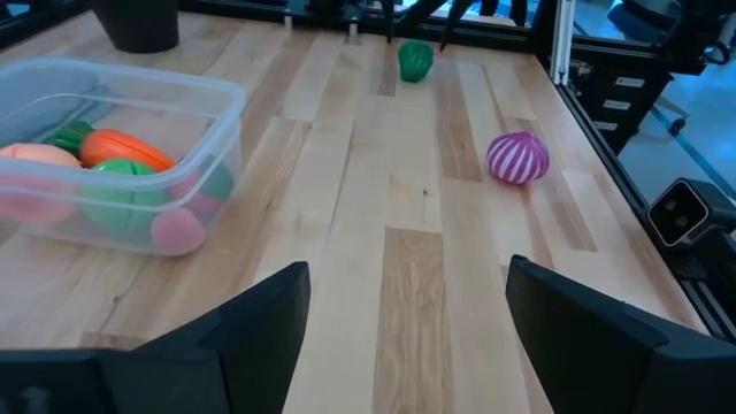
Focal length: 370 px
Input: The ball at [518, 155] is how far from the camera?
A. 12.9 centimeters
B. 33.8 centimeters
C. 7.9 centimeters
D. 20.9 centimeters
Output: B
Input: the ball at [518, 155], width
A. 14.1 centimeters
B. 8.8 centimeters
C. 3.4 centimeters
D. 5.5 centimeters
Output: D
